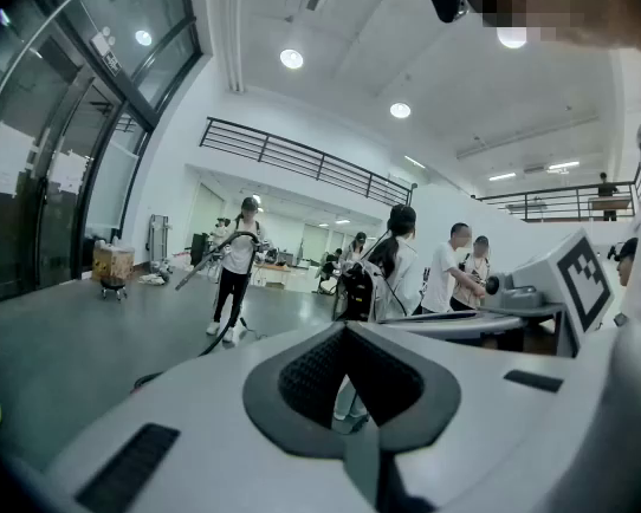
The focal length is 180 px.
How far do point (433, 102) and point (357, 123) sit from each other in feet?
7.599

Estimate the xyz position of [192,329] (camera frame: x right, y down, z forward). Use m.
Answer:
(-1.516, 0.868, 1.862)

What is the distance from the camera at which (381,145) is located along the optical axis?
15.876ft

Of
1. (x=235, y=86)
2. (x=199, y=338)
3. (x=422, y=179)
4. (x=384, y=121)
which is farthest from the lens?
(x=422, y=179)

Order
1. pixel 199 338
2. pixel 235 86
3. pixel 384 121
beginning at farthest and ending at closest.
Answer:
pixel 384 121
pixel 235 86
pixel 199 338

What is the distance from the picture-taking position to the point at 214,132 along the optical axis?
3533mm

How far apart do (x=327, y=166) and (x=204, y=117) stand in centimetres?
332.3

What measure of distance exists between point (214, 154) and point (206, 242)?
260.8cm

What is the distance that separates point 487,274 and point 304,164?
4.479 meters

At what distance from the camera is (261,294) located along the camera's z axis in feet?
12.381

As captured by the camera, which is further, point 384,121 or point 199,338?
point 384,121

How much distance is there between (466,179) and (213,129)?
29.633ft

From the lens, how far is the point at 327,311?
3.616m

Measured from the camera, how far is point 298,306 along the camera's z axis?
11.621 feet

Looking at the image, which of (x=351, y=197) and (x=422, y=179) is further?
(x=422, y=179)

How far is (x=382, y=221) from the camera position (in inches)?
194.80

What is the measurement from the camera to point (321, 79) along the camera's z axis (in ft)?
11.704

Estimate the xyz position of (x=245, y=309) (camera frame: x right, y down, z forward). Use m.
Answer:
(-1.248, 0.877, 2.881)

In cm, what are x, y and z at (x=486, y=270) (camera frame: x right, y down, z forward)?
(217.2, 23.2, 178.0)

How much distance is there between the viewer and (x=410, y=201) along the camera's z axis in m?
4.947

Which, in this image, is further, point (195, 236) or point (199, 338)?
point (195, 236)

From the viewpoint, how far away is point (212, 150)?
3539mm

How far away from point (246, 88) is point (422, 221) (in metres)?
6.147
